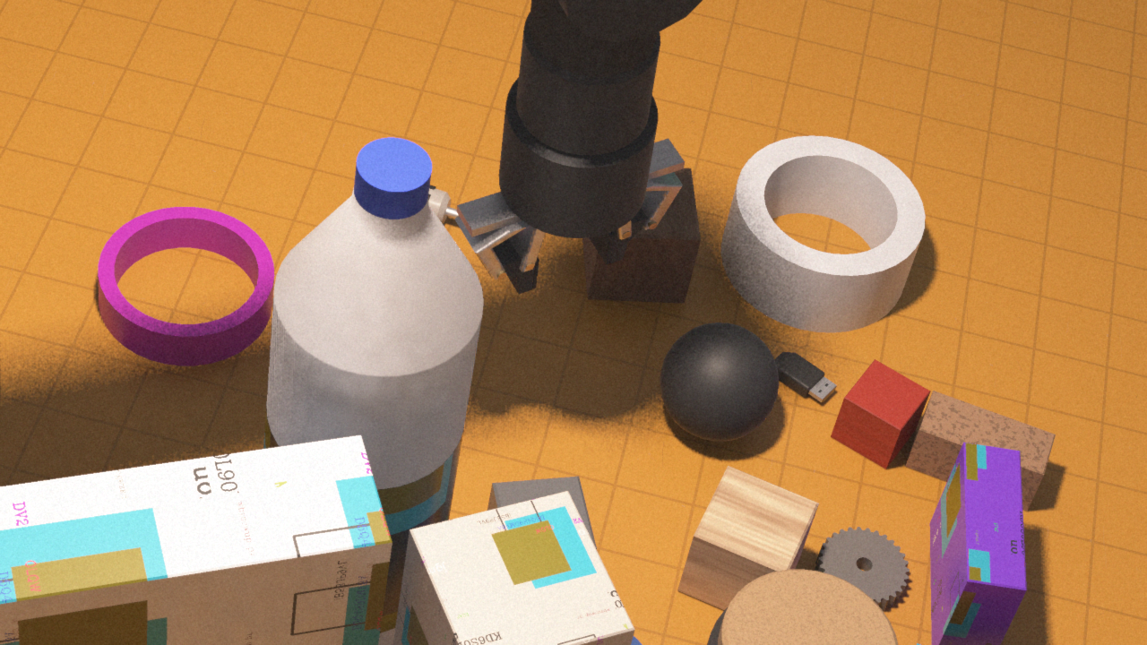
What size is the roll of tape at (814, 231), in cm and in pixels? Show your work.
Actual span ≈ 10.5 cm
Opposite edges: (731, 204), (912, 264)
Span in pixels = √((912 - 731)² + (264 - 204)²) = 191 px
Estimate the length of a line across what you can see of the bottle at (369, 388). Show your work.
Actual span ≈ 8.5 cm
Opposite edges: (268, 372), (467, 404)
Span in pixels = √((467 - 268)² + (404 - 372)²) = 202 px
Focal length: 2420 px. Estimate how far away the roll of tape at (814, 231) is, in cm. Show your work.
Distance = focal length · actual span / span in pixels = 2420 · 10.5 / 191 = 133.0 cm
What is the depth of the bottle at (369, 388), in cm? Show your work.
Distance = focal length · actual span / span in pixels = 2420 · 8.5 / 202 = 101.8 cm
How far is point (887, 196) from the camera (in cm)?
137.0
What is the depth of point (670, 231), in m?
1.31
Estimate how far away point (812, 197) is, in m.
1.40
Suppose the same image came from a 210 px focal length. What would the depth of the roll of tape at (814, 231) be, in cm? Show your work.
Distance = focal length · actual span / span in pixels = 210 · 10.5 / 191 = 11.5 cm
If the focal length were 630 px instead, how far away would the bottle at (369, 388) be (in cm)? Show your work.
Distance = focal length · actual span / span in pixels = 630 · 8.5 / 202 = 26.5 cm
